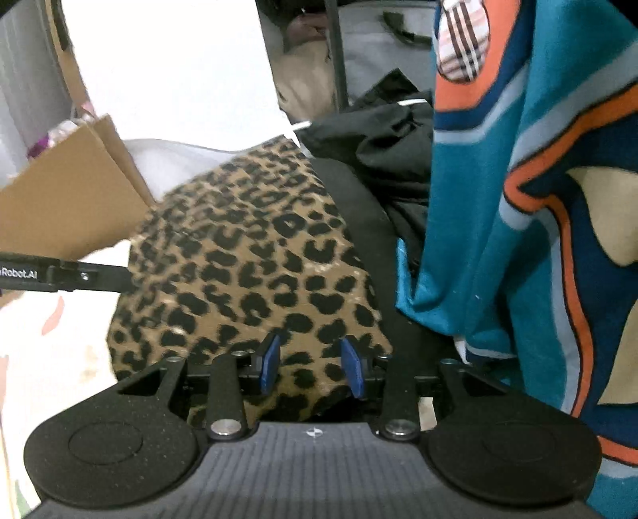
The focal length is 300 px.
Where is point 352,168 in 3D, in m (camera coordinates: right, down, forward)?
(0.039, -0.122, 0.332)

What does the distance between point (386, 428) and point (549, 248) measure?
0.100 meters

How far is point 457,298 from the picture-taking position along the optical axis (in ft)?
0.547

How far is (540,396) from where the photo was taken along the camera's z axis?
0.385 ft

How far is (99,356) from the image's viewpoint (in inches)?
9.34

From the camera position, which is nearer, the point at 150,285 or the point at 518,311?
the point at 518,311

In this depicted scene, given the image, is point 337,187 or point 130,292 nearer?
point 130,292

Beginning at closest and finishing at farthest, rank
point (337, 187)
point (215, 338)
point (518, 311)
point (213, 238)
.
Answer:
point (518, 311) < point (215, 338) < point (213, 238) < point (337, 187)

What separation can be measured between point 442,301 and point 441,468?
0.156 m

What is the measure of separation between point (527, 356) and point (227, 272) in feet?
0.649

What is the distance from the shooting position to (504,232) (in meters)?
0.104

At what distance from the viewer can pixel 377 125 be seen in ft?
1.061

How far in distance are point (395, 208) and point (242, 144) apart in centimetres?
21.0

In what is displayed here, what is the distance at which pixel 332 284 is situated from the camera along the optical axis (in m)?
0.201

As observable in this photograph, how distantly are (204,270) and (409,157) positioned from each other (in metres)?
0.231

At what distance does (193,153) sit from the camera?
13.19 inches

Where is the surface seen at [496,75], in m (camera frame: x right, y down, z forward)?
(0.075, -0.084, 0.089)

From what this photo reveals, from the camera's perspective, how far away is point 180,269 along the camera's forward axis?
0.210m

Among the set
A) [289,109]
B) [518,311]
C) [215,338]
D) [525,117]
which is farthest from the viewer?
[289,109]

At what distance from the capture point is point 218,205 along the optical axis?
0.259m

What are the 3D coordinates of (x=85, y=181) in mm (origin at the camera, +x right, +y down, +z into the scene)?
(-319, -126, 298)

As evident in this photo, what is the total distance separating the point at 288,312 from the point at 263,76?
29.1 centimetres

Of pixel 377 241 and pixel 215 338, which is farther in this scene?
pixel 377 241
